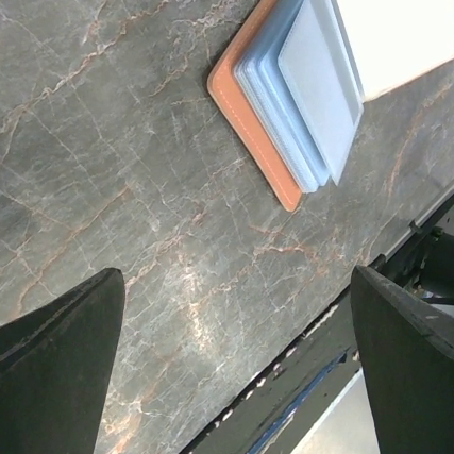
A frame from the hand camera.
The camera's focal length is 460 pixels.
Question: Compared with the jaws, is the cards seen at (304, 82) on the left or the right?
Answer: Right.

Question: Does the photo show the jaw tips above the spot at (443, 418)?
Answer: Yes.

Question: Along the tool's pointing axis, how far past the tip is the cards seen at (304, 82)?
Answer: About 10.4 centimeters.

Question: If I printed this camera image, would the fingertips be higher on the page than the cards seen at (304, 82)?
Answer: No.

